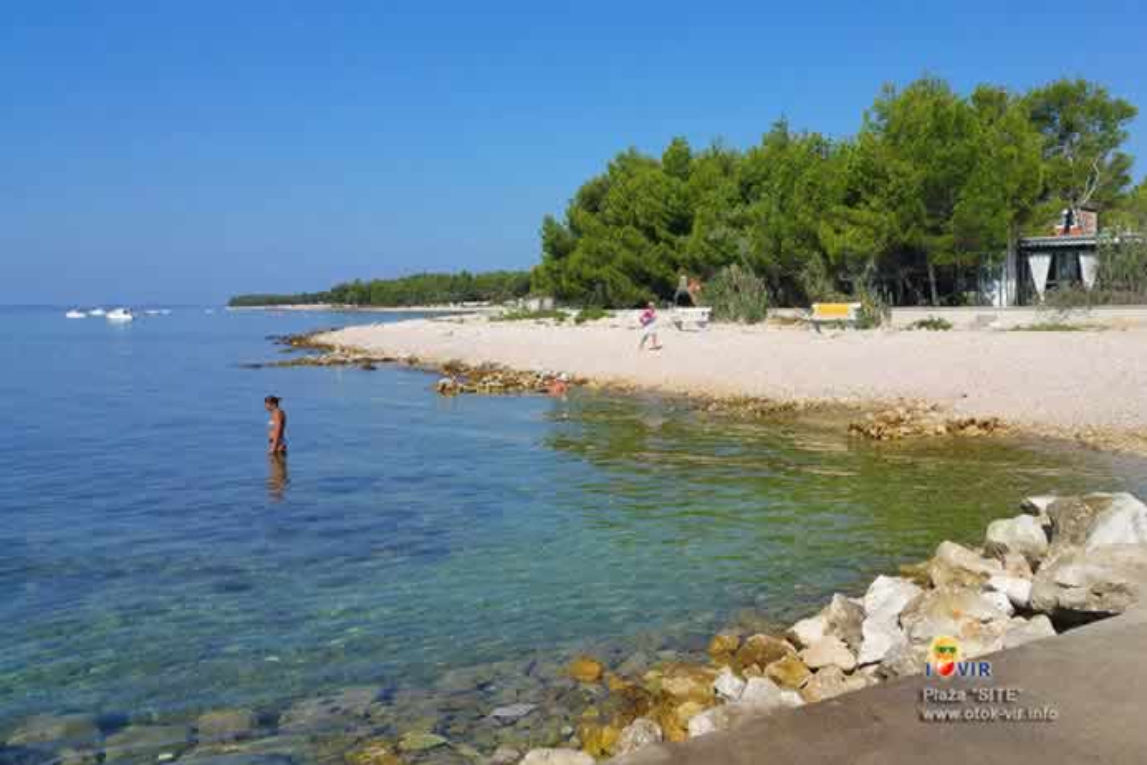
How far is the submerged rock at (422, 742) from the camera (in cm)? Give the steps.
Opposite edges: (398, 741), (447, 741)
Actual span: about 31.5 cm
Span in the image = 447 - 398 = 49 px
Focal length: about 930 px
Distance from the camera = focal length * actual span / span in the image = 930 * 31.5 / 49 = 597.9 cm
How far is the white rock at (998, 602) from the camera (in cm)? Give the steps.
Opposite edges: (986, 590), (1010, 617)
Actual span: about 27.3 cm
Span in the image = sqrt((1010 - 986)^2 + (617 - 590)^2) = 36 px
Distance from the camera = focal length * actual span / span in the image = 930 * 27.3 / 36 = 705.2 cm
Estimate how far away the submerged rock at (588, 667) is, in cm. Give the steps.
Opposite edges: (566, 669), (604, 669)
Actual span: about 28.6 cm
Span in the image = 604 - 566 = 38 px
Distance from the camera = focal length * actual span / span in the image = 930 * 28.6 / 38 = 699.9 cm
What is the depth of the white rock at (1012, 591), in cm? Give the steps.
Opposite edges: (988, 583), (1032, 583)
Actual span: about 33.7 cm
Span in the image = 1032 - 988 = 44 px
Distance from the camera = focal length * actual span / span in the image = 930 * 33.7 / 44 = 712.3 cm
